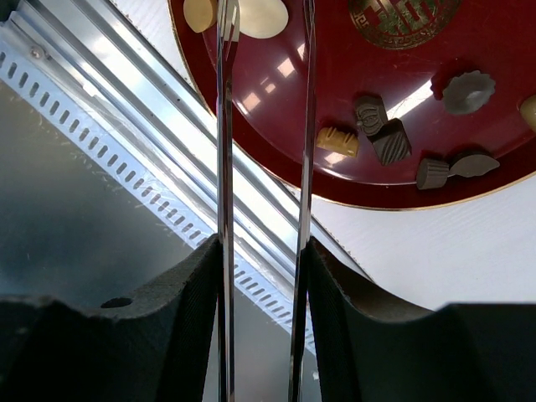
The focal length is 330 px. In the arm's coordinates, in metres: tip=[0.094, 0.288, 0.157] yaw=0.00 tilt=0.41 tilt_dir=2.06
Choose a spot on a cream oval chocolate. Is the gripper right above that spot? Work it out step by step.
Cream oval chocolate: pixel (261, 17)
Going straight down, the gripper lands at: (300, 140)
Gap right in the image ≈ -0.028 m
Gap up in the image ≈ 0.089 m
Image right, in the arm's axes = (cos(yaw), sin(yaw)) = (cos(0.00), sin(0.00)) = (1.000, 0.000)
Image up, in the arm's axes = (-sin(yaw), cos(yaw)) = (0.000, 1.000)
Move = gap right × image right + gap up × image up = -0.028 × (1.000, 0.000) + 0.089 × (0.000, 1.000) = (-0.028, 0.089) m
Goal = tip + move = (0.094, 0.288) + (-0.028, 0.089) = (0.066, 0.377) m
Distance to move = √((-0.028)² + 0.089²) = 0.093 m
Lined up (within 0.02 m)? 0.093 ≥ 0.02, so no
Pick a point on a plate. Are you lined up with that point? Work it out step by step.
Plate: pixel (335, 84)
Going straight down, the gripper lands at: (300, 140)
Gap right in the image ≈ 0.023 m
Gap up in the image ≈ 0.045 m
Image right, in the arm's axes = (cos(yaw), sin(yaw)) = (cos(0.00), sin(0.00)) = (1.000, 0.000)
Image up, in the arm's axes = (-sin(yaw), cos(yaw)) = (0.000, 1.000)
Move = gap right × image right + gap up × image up = 0.023 × (1.000, 0.000) + 0.045 × (0.000, 1.000) = (0.023, 0.045) m
Goal = tip + move = (0.094, 0.288) + (0.023, 0.045) = (0.117, 0.333) m
Distance to move = √(0.023² + 0.045²) = 0.051 m
Lined up (within 0.02 m)? 0.051 ≥ 0.02, so no
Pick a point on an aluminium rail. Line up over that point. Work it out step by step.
Aluminium rail: pixel (126, 126)
Going straight down, the gripper lands at: (300, 140)
Gap right in the image ≈ -0.158 m
Gap up in the image ≈ 0.002 m
Image right, in the arm's axes = (cos(yaw), sin(yaw)) = (cos(0.00), sin(0.00)) = (1.000, 0.000)
Image up, in the arm's axes = (-sin(yaw), cos(yaw)) = (0.000, 1.000)
Move = gap right × image right + gap up × image up = -0.158 × (1.000, 0.000) + 0.002 × (0.000, 1.000) = (-0.158, 0.002) m
Goal = tip + move = (0.094, 0.288) + (-0.158, 0.002) = (-0.064, 0.290) m
Distance to move = √((-0.158)² + 0.002²) = 0.158 m
Lined up already (within 0.02 m)? 0.158 ≥ 0.02, so no
